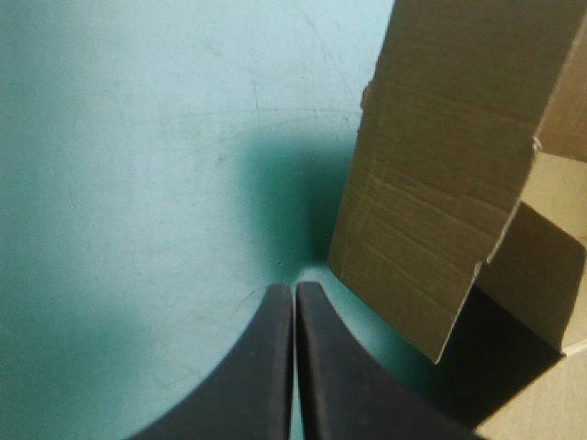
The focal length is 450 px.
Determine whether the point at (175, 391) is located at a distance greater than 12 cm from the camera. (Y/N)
Y

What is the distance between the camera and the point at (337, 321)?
9.4 cm

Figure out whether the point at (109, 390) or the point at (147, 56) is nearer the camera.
the point at (109, 390)

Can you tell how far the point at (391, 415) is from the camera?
6.3 cm

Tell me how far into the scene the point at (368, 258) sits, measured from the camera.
26.7 cm

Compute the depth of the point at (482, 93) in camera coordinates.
18.5 cm

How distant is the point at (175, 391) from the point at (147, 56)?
20.9 cm

